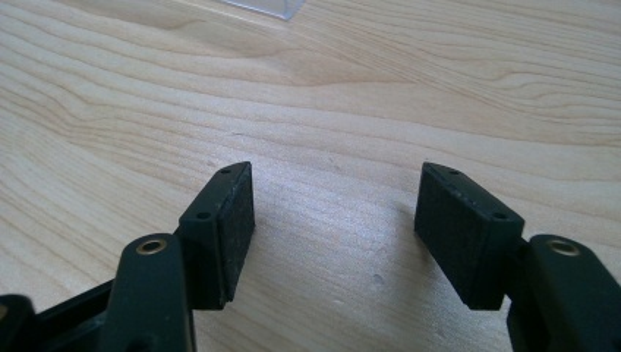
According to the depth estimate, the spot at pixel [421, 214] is 96 mm from the camera.
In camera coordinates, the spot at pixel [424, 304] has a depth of 103 mm.
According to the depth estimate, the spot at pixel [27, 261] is 110 mm from the camera.
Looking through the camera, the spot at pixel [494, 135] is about 133 mm away.
